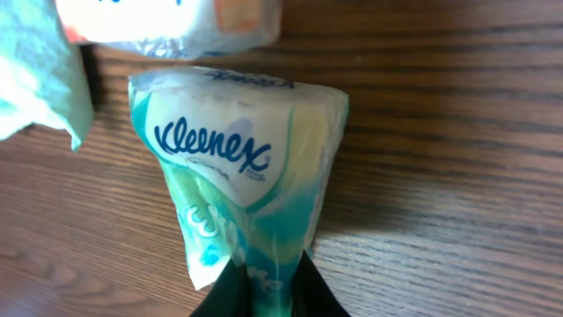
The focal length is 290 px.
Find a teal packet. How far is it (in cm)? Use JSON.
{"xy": [239, 130], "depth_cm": 6.1}
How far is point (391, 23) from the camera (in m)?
0.07
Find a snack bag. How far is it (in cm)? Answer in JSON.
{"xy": [186, 29], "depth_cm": 5.7}
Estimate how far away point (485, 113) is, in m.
0.07
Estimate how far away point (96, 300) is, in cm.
20.2
